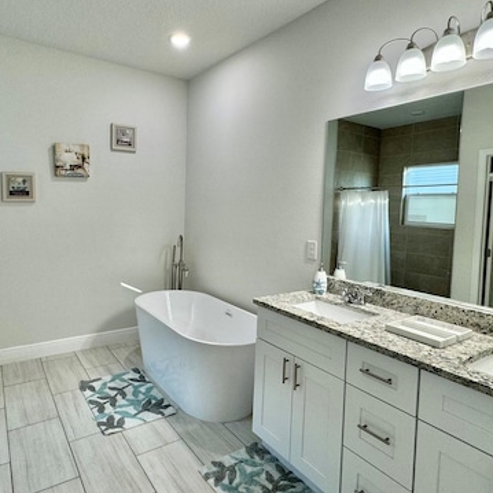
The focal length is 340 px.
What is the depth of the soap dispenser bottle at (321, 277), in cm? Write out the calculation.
Edge pixels: (321, 264), (318, 295)
Physical span ≈ 19.1 cm
Span in pixels = √((321 − 318)² + (295 − 264)²) = 31 px
Distance = focal length × physical span ÷ span in pixels = 340 × 19.1 ÷ 31 = 209.5 cm
